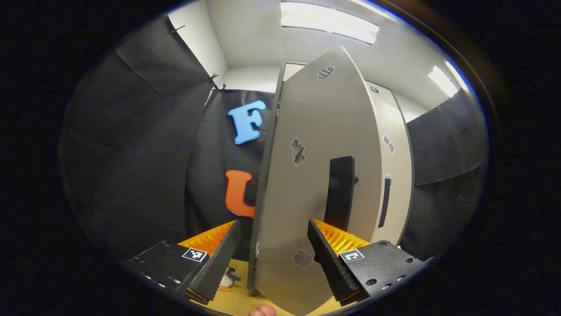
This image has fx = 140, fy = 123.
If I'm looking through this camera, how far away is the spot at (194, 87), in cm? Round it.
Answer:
62 centimeters
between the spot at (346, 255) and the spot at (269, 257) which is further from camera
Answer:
the spot at (269, 257)
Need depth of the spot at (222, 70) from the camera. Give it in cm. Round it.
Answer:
148 centimeters
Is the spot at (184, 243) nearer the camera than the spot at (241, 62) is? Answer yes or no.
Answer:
yes
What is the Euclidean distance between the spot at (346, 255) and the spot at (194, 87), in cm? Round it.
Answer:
97 centimeters
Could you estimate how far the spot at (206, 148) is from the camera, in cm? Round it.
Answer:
70 centimeters
